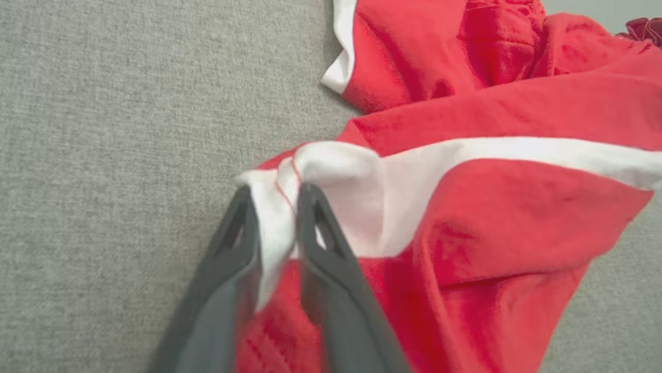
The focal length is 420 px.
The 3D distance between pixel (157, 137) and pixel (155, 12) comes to 6 cm.
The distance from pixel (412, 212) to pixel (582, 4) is 114 cm.
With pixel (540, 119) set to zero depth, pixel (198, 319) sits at -11 cm.
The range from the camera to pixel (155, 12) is 16 cm.
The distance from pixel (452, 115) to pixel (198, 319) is 13 cm.
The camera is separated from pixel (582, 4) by 103 cm.
